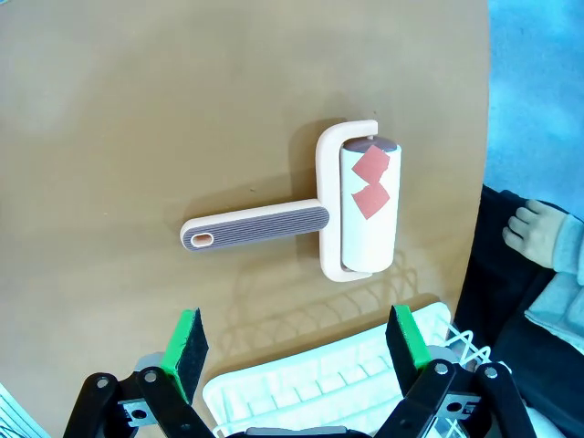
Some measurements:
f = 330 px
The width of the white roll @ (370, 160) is 4.3 centimetres.
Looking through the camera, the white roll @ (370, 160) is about 21.9 centimetres away.
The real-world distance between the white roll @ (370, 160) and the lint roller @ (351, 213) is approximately 4.4 centimetres.
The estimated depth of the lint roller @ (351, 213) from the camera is 24.2 centimetres.
